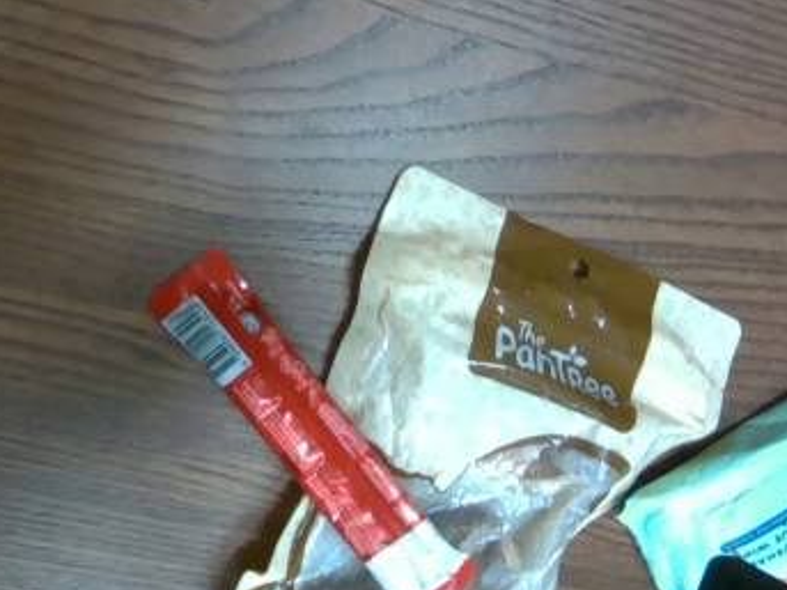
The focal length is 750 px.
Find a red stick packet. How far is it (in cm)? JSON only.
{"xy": [205, 306], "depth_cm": 26.4}
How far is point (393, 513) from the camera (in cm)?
27.0
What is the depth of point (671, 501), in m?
0.294
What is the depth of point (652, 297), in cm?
28.3
